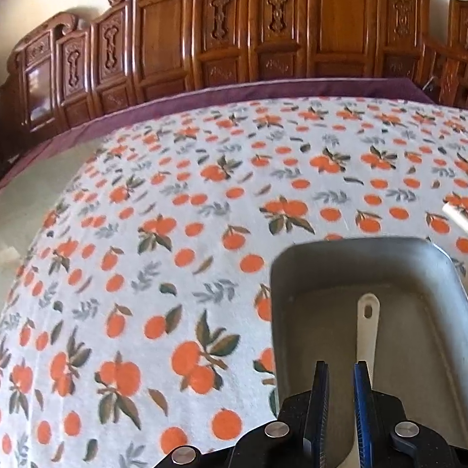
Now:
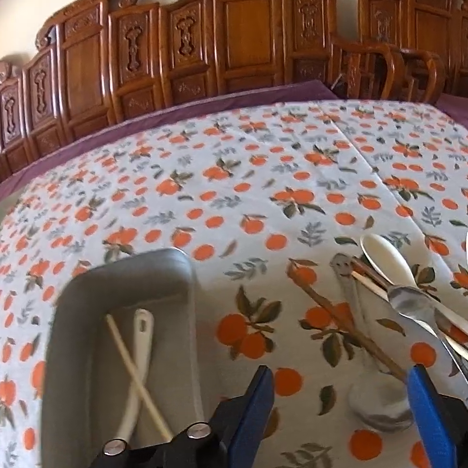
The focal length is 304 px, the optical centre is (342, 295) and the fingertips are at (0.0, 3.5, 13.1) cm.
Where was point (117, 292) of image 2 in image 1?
[328, 272]
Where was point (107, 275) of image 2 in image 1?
[326, 252]
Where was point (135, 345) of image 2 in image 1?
[357, 333]
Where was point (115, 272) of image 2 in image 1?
[336, 250]
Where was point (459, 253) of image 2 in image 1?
out of view
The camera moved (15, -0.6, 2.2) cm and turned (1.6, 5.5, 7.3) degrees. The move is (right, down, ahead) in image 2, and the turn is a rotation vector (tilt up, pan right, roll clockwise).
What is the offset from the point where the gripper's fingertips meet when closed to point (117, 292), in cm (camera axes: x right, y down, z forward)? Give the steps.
Same point in image 1: (328, 272)
Lens distortion: too large to triangulate
Depth ≈ 19.6 cm
Right of the camera ≈ -18.1 cm
Down from the camera ≈ -0.2 cm
Offset = (right, down, depth) - fingertips = (-18.1, -0.2, 19.6) - (0.0, 3.5, 13.1) = (-18.1, -3.7, 6.5) cm
Between the fingers? no
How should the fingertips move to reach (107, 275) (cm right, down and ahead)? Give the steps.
Same point in image 1: (326, 252)
Lens distortion: too large to triangulate
Depth ≈ 18.2 cm
Right of the camera ≈ -18.0 cm
Down from the camera ≈ -1.5 cm
Offset = (right, down, depth) - fingertips = (-18.0, -1.5, 18.2) - (0.0, 3.5, 13.1) = (-18.0, -5.0, 5.1) cm
Between the fingers? no
